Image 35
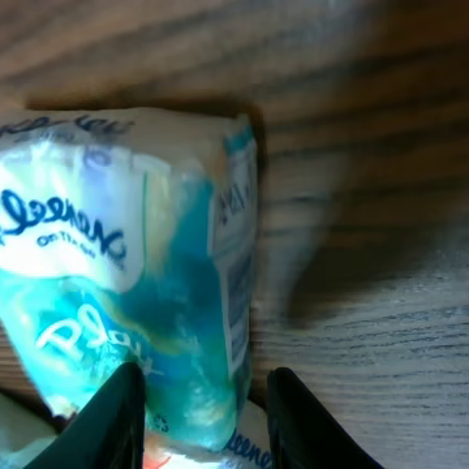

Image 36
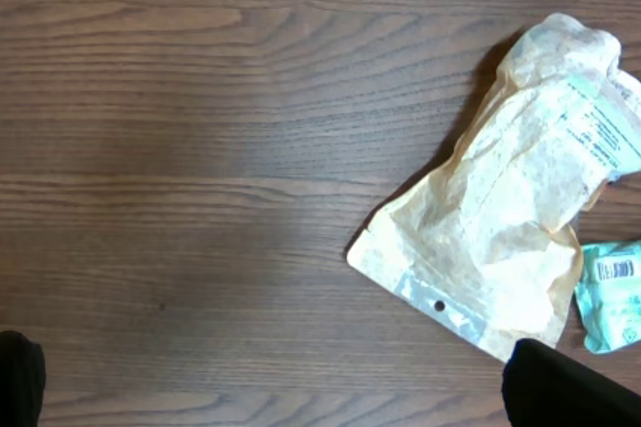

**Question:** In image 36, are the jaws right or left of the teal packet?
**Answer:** left

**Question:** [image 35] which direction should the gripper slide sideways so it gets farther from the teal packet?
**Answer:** right

